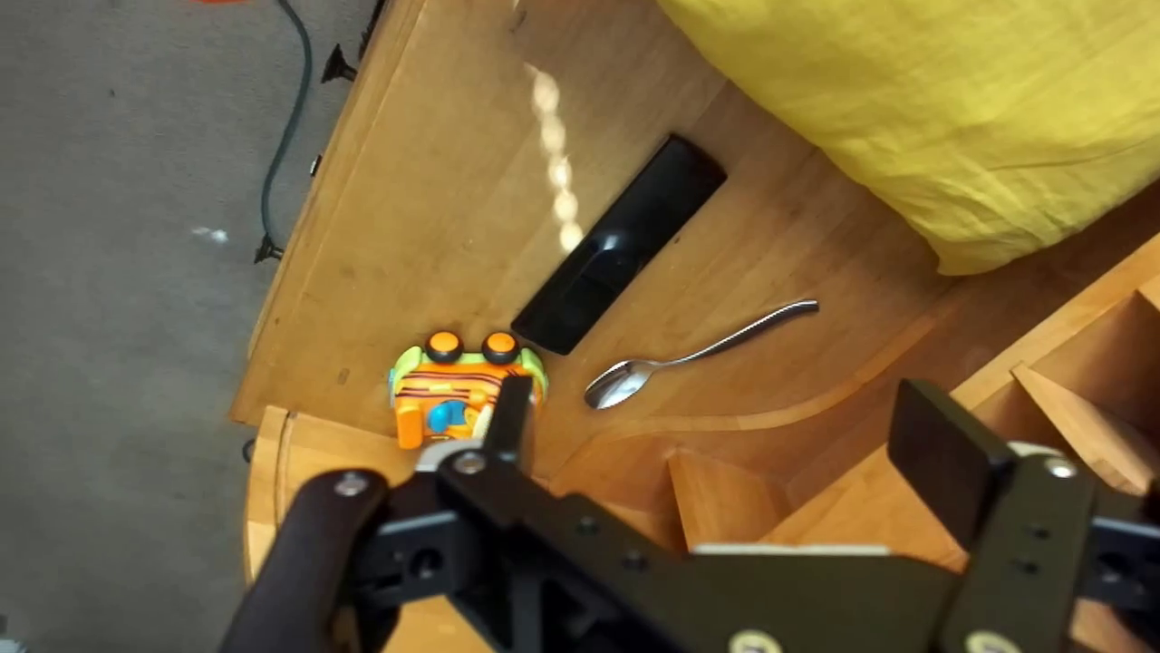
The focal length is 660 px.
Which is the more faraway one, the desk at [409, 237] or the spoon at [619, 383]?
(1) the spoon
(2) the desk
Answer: (1)
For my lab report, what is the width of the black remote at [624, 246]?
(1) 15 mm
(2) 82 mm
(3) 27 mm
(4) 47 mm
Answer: (4)
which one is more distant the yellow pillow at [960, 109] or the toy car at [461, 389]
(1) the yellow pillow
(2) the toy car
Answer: (2)
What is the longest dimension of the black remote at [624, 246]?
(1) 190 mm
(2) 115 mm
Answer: (1)
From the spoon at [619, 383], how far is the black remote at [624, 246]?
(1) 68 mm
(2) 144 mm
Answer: (2)
